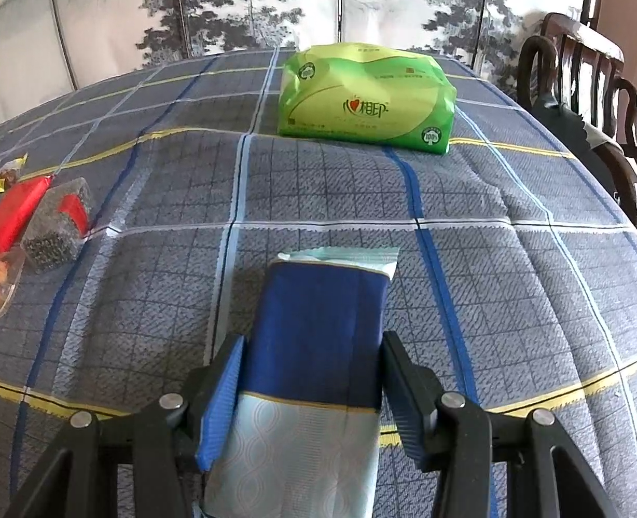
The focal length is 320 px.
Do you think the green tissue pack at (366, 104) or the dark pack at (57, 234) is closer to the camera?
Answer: the dark pack
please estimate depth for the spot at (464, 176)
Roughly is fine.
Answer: about 20 cm
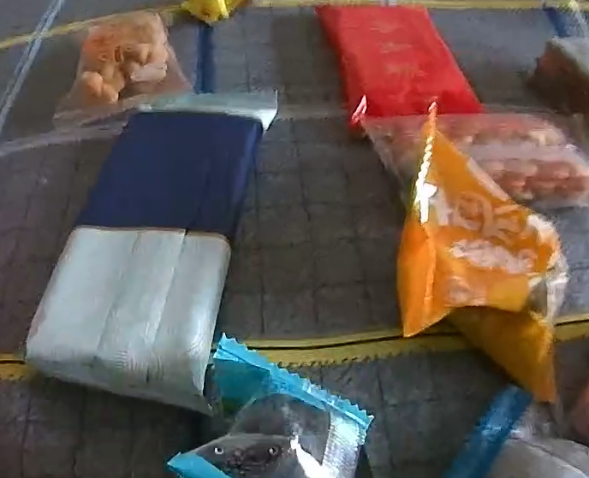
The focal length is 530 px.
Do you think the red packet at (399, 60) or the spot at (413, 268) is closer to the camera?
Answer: the spot at (413, 268)
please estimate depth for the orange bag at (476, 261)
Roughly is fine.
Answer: about 14 cm
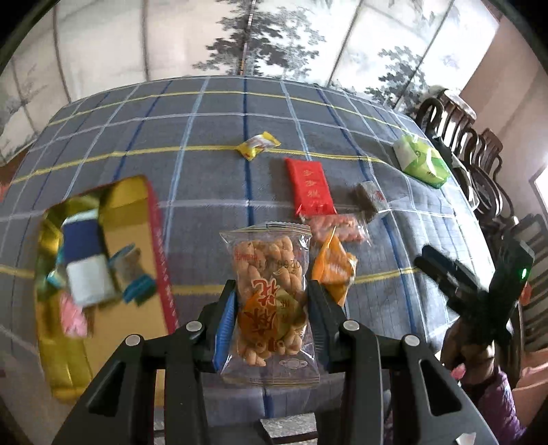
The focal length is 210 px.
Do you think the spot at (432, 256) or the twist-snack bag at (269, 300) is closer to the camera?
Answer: the twist-snack bag at (269, 300)
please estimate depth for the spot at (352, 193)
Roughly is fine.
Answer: about 32 cm
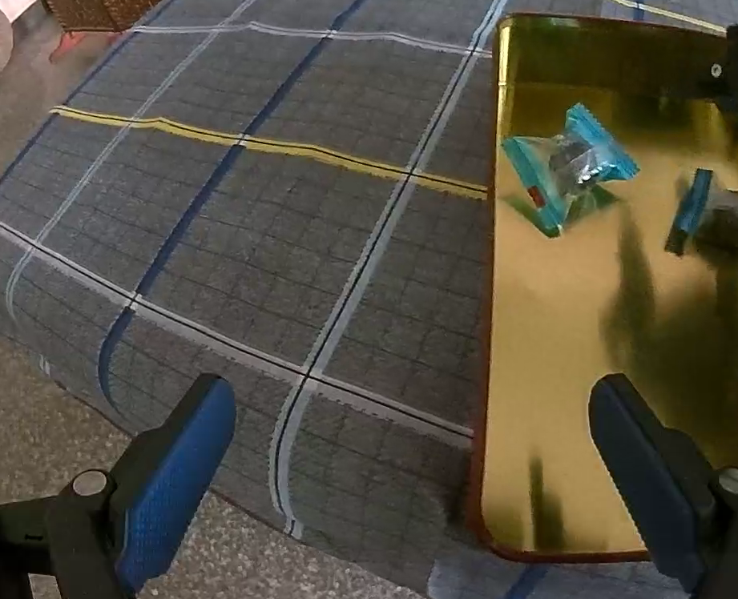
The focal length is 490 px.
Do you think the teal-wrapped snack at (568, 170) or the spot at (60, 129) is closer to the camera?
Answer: the teal-wrapped snack at (568, 170)
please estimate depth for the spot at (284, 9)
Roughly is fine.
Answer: about 34 cm
